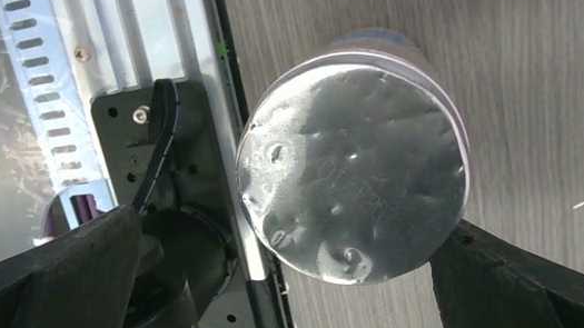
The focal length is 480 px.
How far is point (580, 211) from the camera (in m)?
0.25
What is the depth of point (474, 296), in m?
0.11
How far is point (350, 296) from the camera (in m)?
0.29
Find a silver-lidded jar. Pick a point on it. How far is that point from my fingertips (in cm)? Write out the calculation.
Where the fingertips would meet: pixel (281, 220), depth ≈ 14.9 cm
Silver-lidded jar: pixel (353, 157), depth ≈ 11.4 cm
Ahead = object depth − fingertip depth = 11.4 − 14.9 = -3.5 cm
Right of the fingertips ≈ 1.8 cm
Down from the fingertips ≈ -1.9 cm
Total distance = √(ahead² + right² + down²) = √((-3.5)² + 1.8² + (-1.9)²) = 4.4 cm
